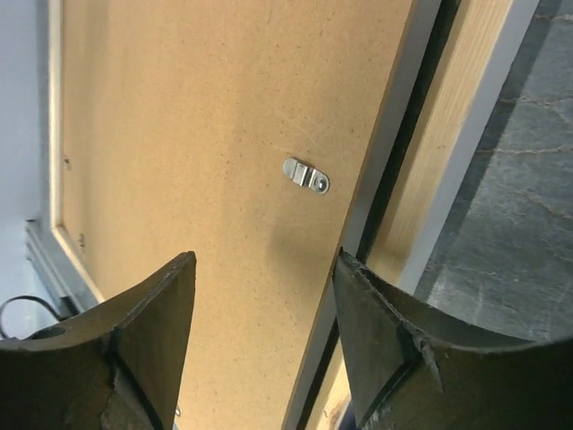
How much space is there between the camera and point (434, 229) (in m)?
0.150

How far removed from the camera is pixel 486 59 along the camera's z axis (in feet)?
0.396

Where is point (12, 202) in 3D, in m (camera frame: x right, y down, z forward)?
(-0.458, -0.020, 0.621)

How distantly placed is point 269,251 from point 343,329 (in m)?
0.073

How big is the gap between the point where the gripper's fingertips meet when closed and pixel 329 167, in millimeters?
46

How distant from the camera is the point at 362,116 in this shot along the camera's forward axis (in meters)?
0.147

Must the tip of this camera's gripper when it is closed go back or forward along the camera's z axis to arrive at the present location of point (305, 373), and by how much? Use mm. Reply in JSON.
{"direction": "forward", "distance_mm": 35}

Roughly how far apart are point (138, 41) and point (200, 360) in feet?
0.763

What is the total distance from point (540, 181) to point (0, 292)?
2.683ft

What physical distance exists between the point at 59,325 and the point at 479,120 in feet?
0.448

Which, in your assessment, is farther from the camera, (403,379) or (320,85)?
(320,85)

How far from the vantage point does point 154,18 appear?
0.855 ft

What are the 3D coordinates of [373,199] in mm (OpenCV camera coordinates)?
(34, -6, 155)

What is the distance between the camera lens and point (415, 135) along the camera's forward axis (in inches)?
5.45

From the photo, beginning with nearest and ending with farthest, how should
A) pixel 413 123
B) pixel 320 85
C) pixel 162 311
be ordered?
pixel 162 311 → pixel 413 123 → pixel 320 85

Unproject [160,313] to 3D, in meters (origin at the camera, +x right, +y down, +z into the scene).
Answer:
(-0.032, 0.025, 0.097)

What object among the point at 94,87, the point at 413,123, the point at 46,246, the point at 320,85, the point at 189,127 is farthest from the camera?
the point at 46,246

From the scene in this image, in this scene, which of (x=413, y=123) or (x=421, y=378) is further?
(x=413, y=123)

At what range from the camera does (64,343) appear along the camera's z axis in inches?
2.36

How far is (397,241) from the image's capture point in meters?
0.148

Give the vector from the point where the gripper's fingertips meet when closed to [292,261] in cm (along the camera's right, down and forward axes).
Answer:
(1.2, 0.4, 3.0)

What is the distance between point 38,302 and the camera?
64.2 cm

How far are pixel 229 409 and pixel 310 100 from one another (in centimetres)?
18.1

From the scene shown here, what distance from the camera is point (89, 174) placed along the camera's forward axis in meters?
0.390

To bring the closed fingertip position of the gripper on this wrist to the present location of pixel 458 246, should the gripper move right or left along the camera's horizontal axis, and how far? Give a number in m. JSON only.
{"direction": "right", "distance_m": 0.074}

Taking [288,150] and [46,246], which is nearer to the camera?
[288,150]
